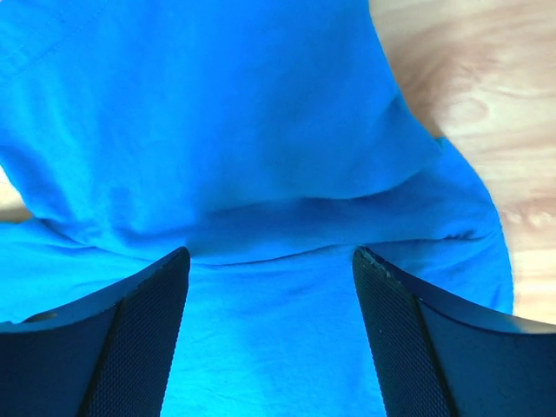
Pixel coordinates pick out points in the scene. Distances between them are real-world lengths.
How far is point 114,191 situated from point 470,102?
5.80 inches

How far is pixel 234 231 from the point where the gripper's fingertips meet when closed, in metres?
0.019

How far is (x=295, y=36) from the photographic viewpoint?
11.0 centimetres

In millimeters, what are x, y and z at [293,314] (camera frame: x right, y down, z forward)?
(10, 56, 175)

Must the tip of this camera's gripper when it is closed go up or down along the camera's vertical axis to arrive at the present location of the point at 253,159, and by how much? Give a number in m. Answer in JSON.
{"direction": "up", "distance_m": 0.039}

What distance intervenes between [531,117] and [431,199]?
0.137 feet

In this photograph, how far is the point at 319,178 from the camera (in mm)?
132

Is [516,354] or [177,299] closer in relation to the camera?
[516,354]

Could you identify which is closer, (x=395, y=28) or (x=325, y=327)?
(x=395, y=28)

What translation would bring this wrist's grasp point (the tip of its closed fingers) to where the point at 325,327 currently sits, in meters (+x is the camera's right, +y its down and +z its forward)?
(0.028, 0.043, 0.027)

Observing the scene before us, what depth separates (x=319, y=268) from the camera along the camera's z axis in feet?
0.513

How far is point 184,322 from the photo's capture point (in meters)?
0.190

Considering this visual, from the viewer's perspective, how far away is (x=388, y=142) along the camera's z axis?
0.397 feet

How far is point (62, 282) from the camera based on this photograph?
18.1 cm

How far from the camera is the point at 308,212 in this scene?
0.466 feet

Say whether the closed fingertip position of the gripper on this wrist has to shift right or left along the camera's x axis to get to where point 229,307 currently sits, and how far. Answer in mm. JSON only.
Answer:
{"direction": "left", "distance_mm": 23}

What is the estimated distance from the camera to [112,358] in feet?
0.256

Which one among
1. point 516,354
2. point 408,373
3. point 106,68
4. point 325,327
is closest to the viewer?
point 516,354

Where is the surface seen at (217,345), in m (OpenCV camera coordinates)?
(-0.033, 0.081, 0.197)

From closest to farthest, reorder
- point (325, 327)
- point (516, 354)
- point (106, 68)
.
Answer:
point (516, 354) → point (106, 68) → point (325, 327)

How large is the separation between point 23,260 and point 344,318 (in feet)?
0.563

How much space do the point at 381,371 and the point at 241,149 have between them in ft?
0.309

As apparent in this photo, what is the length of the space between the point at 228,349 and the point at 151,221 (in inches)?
3.65

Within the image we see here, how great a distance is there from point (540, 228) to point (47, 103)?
0.205m

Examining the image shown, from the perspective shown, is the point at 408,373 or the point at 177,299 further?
the point at 177,299

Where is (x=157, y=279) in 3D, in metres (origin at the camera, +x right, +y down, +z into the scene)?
(-0.037, 0.023, 0.107)

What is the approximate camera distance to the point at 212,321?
187 millimetres
